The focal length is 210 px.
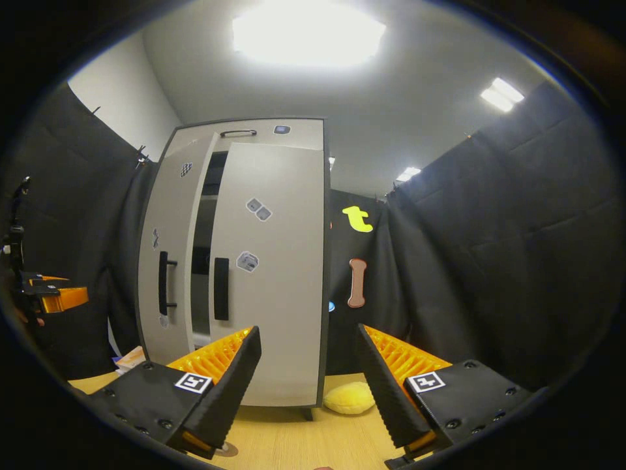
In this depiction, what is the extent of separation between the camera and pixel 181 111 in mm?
1791

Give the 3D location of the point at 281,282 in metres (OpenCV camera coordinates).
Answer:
(-0.068, 0.117, 0.433)

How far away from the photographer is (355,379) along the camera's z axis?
2.553 feet

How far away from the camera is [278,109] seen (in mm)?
1948

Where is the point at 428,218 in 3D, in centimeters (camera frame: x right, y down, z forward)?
(66.6, -11.2, 106.6)

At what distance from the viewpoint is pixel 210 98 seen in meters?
1.678

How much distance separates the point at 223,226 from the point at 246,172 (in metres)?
0.175

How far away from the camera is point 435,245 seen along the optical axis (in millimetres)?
1003

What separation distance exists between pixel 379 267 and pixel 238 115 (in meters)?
2.431

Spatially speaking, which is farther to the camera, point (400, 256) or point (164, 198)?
point (400, 256)

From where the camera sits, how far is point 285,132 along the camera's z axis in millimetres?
582

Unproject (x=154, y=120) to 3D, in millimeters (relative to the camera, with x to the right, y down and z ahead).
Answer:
(-1753, -1482, 1456)

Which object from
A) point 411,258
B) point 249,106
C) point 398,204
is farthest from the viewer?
point 249,106

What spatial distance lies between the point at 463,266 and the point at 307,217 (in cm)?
82.4

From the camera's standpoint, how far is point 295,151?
54.4 centimetres

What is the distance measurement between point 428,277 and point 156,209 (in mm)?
1261

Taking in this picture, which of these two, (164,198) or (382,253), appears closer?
(164,198)

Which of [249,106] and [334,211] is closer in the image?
[334,211]

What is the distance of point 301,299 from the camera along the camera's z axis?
16.87 inches

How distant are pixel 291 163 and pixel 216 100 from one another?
2.219 m

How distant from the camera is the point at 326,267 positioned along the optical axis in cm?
45.6

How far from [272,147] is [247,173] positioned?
0.124 m

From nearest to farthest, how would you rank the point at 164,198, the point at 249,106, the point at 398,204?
the point at 164,198
the point at 398,204
the point at 249,106
